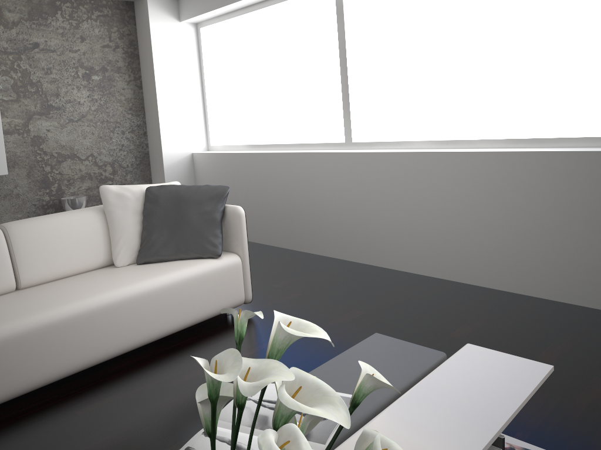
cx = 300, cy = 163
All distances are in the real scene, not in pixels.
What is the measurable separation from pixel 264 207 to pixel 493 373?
332 cm

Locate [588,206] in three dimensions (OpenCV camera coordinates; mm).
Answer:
(1561, 236, 2796)

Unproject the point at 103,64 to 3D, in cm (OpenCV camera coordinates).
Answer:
(-198, -99, 519)

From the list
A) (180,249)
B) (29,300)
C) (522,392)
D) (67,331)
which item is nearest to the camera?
(522,392)

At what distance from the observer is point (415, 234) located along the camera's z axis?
3.63 m

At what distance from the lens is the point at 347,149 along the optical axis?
14.0 ft

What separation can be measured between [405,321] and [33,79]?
12.9 feet

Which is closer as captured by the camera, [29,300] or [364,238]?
[29,300]

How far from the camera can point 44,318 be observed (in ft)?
7.51

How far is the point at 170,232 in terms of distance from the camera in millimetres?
3082

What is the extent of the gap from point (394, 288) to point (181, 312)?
1.40 metres

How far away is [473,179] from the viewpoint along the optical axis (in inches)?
128

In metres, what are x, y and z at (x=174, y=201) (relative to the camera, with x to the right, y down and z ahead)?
(-0.77, 0.24, 3.17)

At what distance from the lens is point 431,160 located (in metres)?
3.47

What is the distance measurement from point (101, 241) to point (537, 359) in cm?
241

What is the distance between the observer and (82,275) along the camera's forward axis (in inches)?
115

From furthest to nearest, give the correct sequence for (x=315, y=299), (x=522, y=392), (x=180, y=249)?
(x=315, y=299) > (x=180, y=249) > (x=522, y=392)

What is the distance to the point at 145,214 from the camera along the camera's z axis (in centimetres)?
315

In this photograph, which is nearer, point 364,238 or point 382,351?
point 382,351

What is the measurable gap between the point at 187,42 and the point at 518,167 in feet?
12.3

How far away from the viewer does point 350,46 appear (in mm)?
4185

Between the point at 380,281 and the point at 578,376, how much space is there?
1.52m

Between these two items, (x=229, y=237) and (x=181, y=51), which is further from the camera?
(x=181, y=51)
